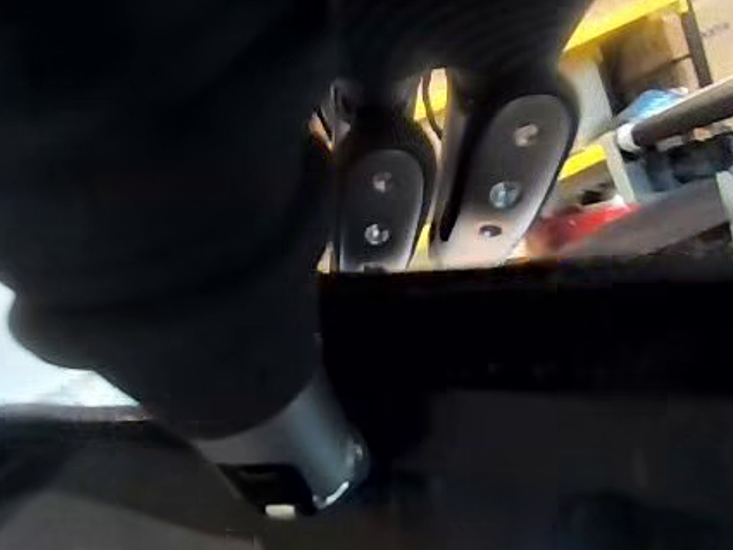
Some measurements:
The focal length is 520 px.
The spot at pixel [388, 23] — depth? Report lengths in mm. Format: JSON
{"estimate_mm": 74}
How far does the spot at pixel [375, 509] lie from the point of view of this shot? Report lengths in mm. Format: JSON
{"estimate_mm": 118}
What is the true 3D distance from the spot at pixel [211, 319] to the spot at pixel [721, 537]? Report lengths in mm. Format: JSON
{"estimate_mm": 98}
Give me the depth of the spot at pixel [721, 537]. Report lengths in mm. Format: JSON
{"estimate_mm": 95}
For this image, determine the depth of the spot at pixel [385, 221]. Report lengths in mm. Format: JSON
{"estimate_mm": 121}
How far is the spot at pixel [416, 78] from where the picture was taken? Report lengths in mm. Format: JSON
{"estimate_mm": 91}
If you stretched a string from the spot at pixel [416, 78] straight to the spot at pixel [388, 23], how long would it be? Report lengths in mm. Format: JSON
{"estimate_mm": 18}
